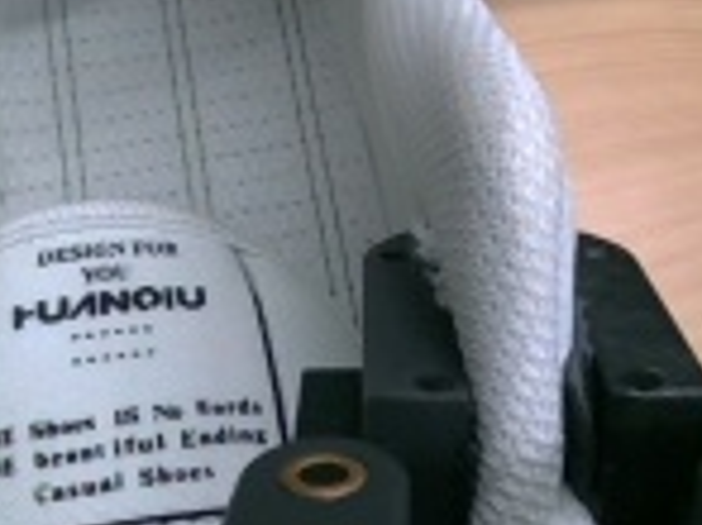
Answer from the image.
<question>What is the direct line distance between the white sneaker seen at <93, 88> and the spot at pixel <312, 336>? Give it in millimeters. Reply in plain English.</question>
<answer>Straight-line distance, the white sneaker seen at <93, 88> to the spot at pixel <312, 336>: 66 millimeters.</answer>
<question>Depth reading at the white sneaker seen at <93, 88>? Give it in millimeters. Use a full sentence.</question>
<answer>From the lens, the white sneaker seen at <93, 88> is about 168 millimeters away.</answer>
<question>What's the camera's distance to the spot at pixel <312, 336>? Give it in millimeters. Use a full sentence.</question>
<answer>Along the camera's viewing axis, the spot at pixel <312, 336> is 126 millimeters out.</answer>
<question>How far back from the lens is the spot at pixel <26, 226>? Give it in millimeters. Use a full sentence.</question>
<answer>Relative to the camera, the spot at pixel <26, 226> sits at a depth of 132 millimeters.</answer>
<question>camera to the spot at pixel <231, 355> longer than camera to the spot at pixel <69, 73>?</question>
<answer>No</answer>
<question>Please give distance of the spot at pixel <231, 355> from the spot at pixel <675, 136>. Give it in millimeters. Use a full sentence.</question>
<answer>Measured point to point, the spot at pixel <231, 355> and the spot at pixel <675, 136> are 211 millimeters apart.</answer>
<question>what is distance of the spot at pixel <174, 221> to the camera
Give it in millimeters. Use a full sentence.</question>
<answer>From the lens, the spot at pixel <174, 221> is about 135 millimeters away.</answer>
